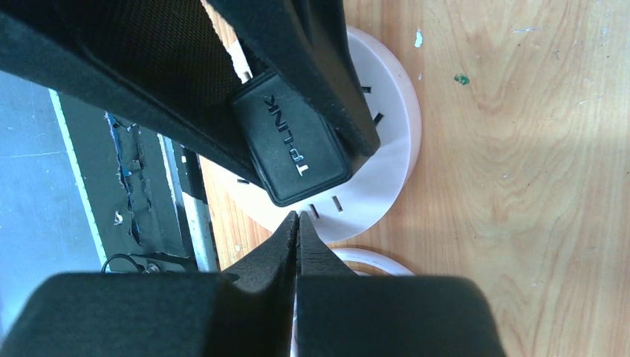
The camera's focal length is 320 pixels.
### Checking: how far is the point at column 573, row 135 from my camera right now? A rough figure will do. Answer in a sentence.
From where the picture was taken, the point at column 573, row 135 is about 12 centimeters away.

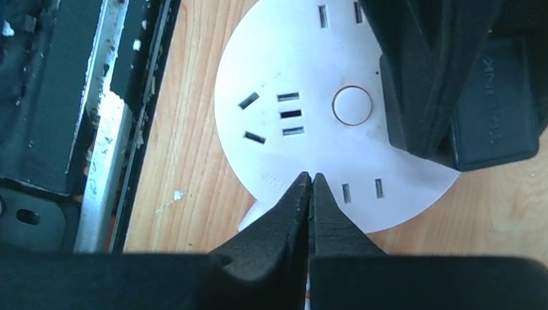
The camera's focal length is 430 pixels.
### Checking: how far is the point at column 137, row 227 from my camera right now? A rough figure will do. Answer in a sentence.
From where the picture was taken, the point at column 137, row 227 is about 21 centimeters away.

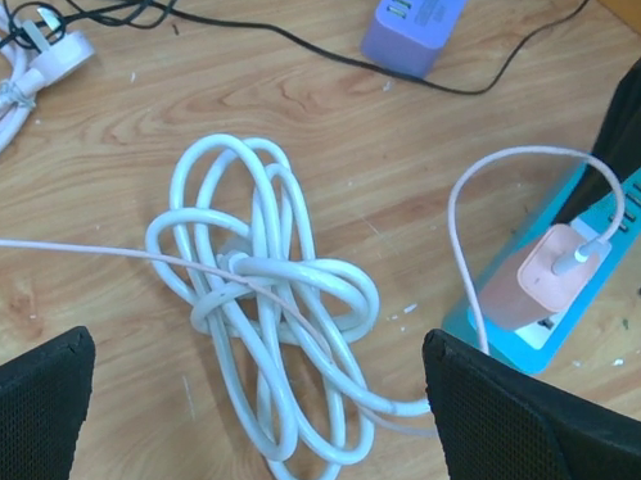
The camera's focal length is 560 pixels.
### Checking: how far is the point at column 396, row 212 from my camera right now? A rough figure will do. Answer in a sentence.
From where the picture was taken, the point at column 396, row 212 is about 34 centimeters away.

